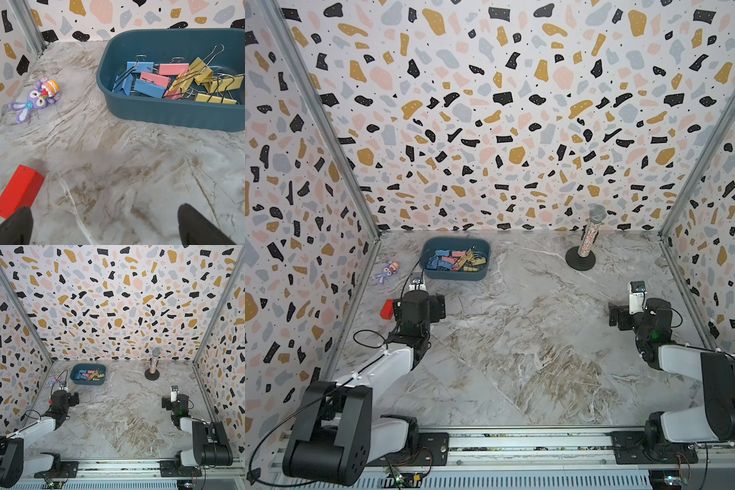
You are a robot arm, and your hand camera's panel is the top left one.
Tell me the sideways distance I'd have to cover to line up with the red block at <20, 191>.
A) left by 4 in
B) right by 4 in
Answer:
A
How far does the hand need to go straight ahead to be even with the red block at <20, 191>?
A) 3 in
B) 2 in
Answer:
A
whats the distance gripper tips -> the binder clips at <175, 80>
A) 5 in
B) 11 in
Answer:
B
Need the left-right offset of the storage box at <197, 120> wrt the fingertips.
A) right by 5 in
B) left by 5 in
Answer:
A
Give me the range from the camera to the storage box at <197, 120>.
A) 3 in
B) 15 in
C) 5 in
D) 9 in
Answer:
D
